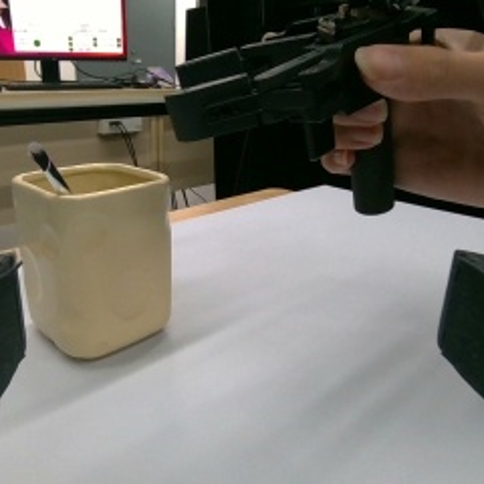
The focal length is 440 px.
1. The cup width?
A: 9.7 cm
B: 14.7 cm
A: 9.7 cm
